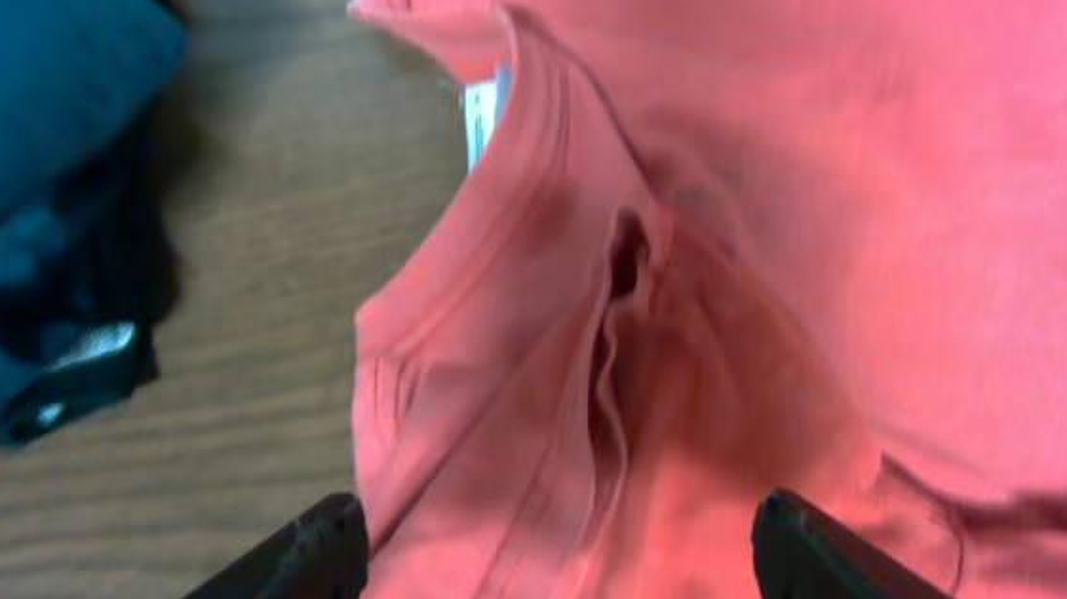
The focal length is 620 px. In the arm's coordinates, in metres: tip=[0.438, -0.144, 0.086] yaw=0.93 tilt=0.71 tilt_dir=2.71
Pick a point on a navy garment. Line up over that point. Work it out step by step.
Navy garment: at (65, 37)
Spot straight below the gripper: (608, 491)
Error right in the picture ≈ -0.129 m
Error up in the picture ≈ 0.112 m
Picture right, in the arm's axes = (cos(yaw), sin(yaw)) = (cos(0.93), sin(0.93)) = (0.598, 0.802)
Picture up, in the arm's axes = (-sin(yaw), cos(yaw)) = (-0.802, 0.598)
Move = error right × picture right + error up × picture up = -0.129 × (0.598, 0.802) + 0.112 × (-0.802, 0.598) = (-0.167, -0.036) m
New position = tip + move = (0.438, -0.144) + (-0.167, -0.036) = (0.271, -0.180) m
Distance to move = √((-0.167)² + (-0.036)²) = 0.171 m
Already lined up (within 0.02 m)? 0.171 ≥ 0.02, so no
